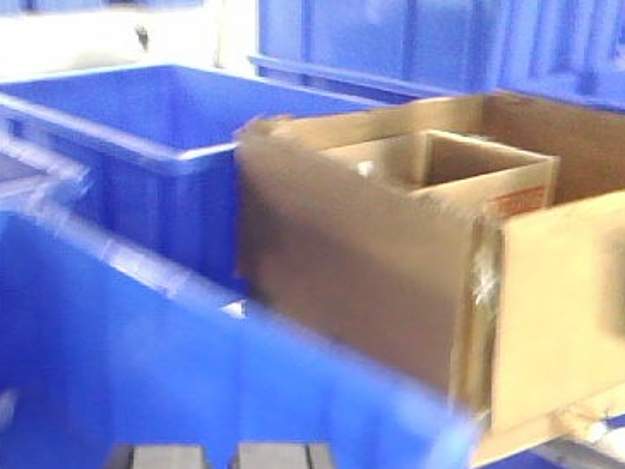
Tell me how far into the scene the spot at [252, 358] sits, measured from the camera. Measure in inches. Roughly is fine. Roughly 17 inches.
How far is the spot at [499, 312] from me, looking through this camera (inches)? Roughly is fine. Roughly 22 inches.
Of the spot at [55, 209] and the spot at [173, 79], which is a longer way from the camera? The spot at [173, 79].
Compute the norm of the vector from the spot at [55, 209] to the spot at [149, 457]. Measure in inches. Roughly is fine. Roughly 23 inches.
Depth estimate for the spot at [494, 353], please. Measure in inches. Roughly is fine. Roughly 22 inches.
Is the spot at [149, 457] or the spot at [279, 334] the nearer one? The spot at [149, 457].
